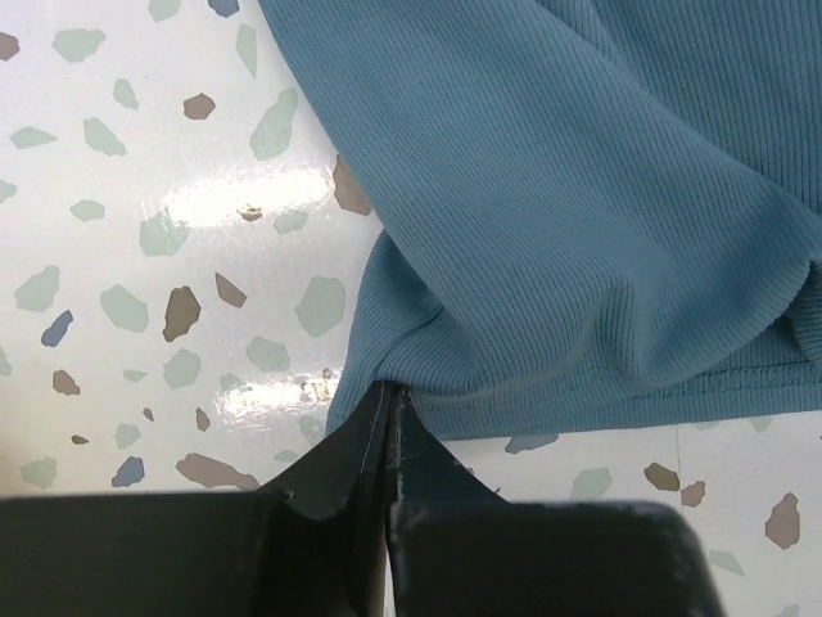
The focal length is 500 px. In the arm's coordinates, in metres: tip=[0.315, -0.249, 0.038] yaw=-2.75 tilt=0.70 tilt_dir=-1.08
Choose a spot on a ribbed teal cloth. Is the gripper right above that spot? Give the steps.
Ribbed teal cloth: at (588, 174)
Going straight down, the gripper lands at: (400, 374)
Offset right in the picture ≈ 0.057 m
Offset up in the picture ≈ 0.064 m
Picture right, in the arm's axes = (cos(yaw), sin(yaw)) = (cos(-2.75), sin(-2.75)) = (-0.924, -0.382)
Picture up, in the arm's axes = (-sin(yaw), cos(yaw)) = (0.382, -0.924)
Move = offset right × picture right + offset up × picture up = 0.057 × (-0.924, -0.382) + 0.064 × (0.382, -0.924) = (-0.028, -0.081) m
New position = tip + move = (0.315, -0.249) + (-0.028, -0.081) = (0.287, -0.330) m
Distance to move = √((-0.028)² + (-0.081)²) = 0.086 m
Lined up (within 0.02 m)? 0.086 ≥ 0.02, so no
